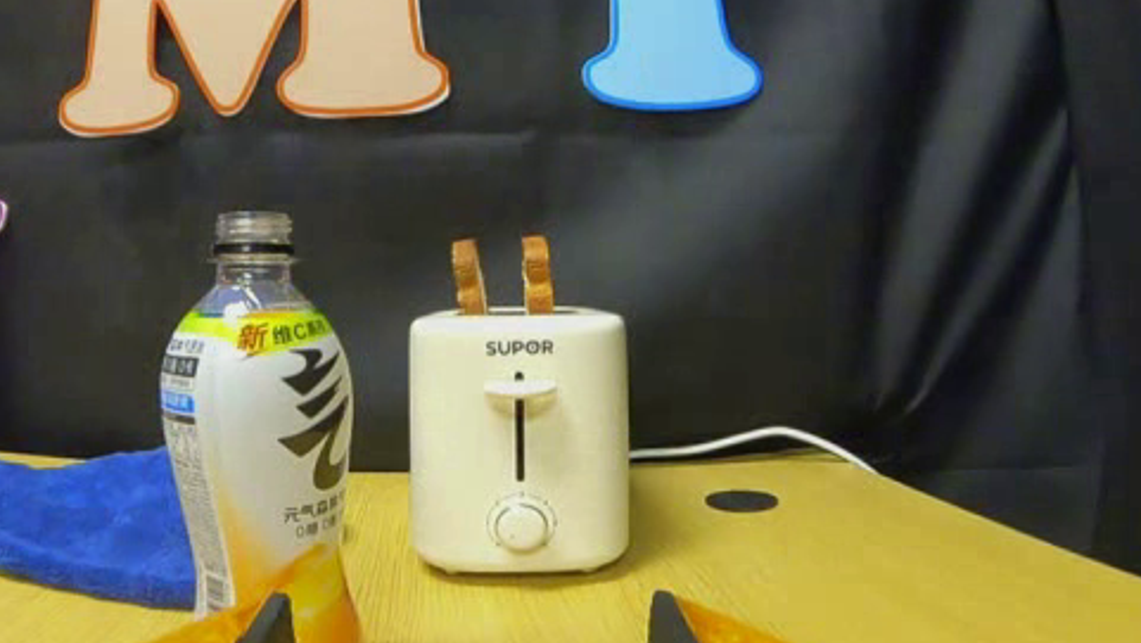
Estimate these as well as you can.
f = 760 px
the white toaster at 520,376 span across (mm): 119
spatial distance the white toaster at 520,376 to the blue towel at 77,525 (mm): 289
